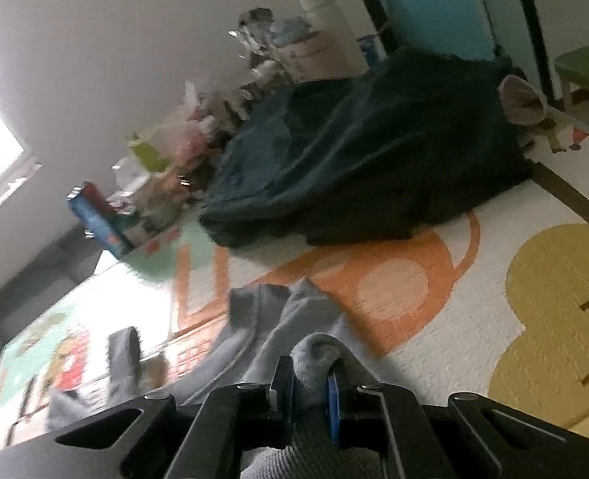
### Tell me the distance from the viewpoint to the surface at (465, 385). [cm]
28.7

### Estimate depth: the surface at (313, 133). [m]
0.503

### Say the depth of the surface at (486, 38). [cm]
161.5

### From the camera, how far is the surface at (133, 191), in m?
0.756

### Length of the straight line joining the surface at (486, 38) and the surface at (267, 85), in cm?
138.8

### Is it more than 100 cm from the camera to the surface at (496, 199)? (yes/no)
No.

